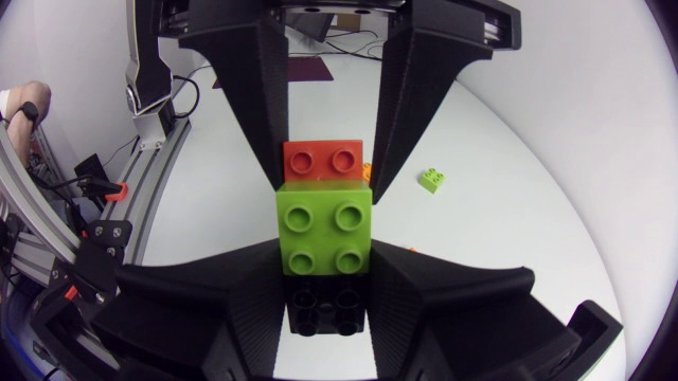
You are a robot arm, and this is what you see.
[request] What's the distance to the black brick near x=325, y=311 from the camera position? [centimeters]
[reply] 8.9 cm
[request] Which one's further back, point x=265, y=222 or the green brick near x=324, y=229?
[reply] point x=265, y=222
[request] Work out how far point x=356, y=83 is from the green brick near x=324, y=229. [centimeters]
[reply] 65.1 cm
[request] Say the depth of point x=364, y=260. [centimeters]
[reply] 8.6 cm
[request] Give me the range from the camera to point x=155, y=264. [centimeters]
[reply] 23.4 cm
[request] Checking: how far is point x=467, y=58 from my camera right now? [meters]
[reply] 0.064 m
